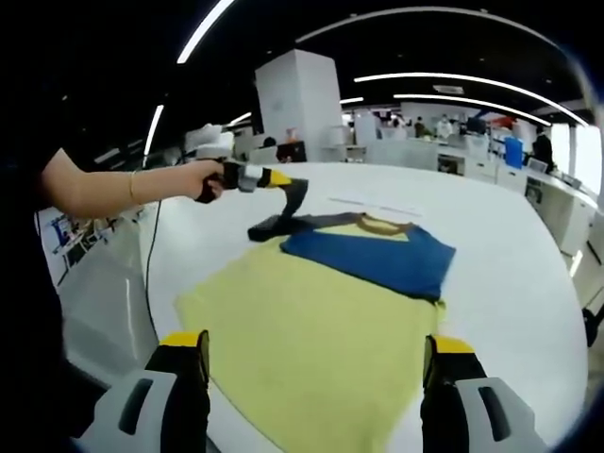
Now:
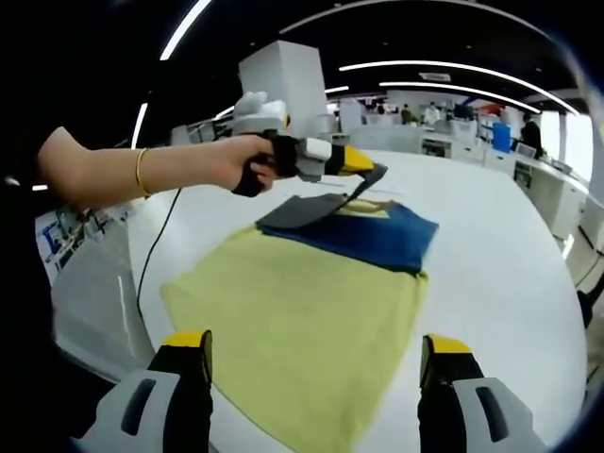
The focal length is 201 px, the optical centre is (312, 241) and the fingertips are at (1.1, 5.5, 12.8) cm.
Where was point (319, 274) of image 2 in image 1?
[336, 295]
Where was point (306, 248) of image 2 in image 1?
[323, 269]
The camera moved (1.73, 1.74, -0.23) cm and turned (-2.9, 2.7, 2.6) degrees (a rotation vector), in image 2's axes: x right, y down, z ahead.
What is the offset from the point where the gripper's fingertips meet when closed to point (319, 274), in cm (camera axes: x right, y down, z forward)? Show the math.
Same point in image 1: (336, 295)
Lens distortion: too large to triangulate
Depth ≈ 27.0 cm
Right of the camera = (x - centre x) * depth / focal length = (319 - 312) * 27.0 / 201 = 0.9 cm
Down from the camera = (y - centre y) * depth / focal length = (274 - 241) * 27.0 / 201 = 4.4 cm
From the fingertips = (right, down, depth) - fingertips = (0.9, 4.4, 27.0) - (1.1, 5.5, 12.8) = (-0.2, -1.1, 14.2) cm
Between the fingers? no
